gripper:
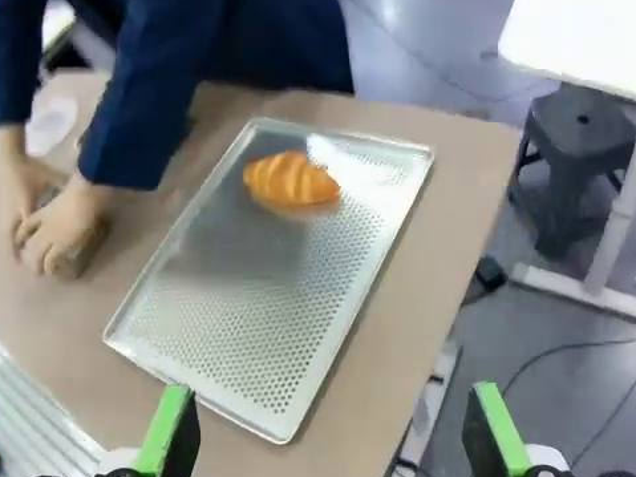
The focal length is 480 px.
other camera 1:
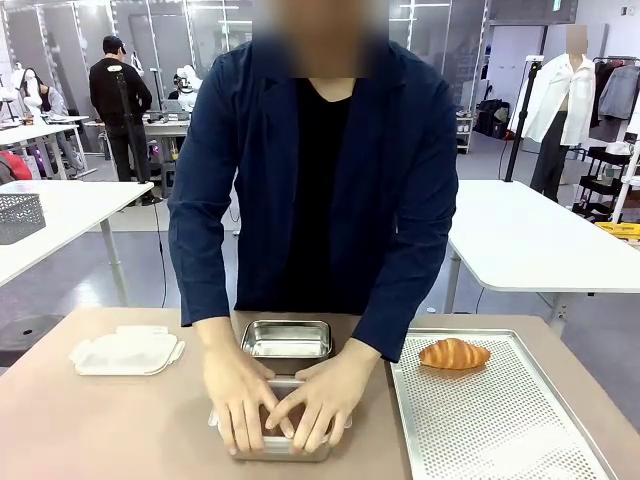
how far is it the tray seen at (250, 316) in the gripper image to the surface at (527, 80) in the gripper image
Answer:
Roughly 177.6 centimeters.
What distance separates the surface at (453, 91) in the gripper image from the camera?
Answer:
Roughly 191.7 centimeters.
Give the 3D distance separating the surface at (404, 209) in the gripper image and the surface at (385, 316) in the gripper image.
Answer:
Roughly 13.6 centimeters.
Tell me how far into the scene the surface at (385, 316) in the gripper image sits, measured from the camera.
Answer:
Roughly 51.5 centimeters.
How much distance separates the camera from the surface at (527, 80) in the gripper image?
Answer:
Roughly 184.0 centimeters.
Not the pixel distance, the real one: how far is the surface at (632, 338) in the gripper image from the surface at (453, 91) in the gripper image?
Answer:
Roughly 122.2 centimeters.
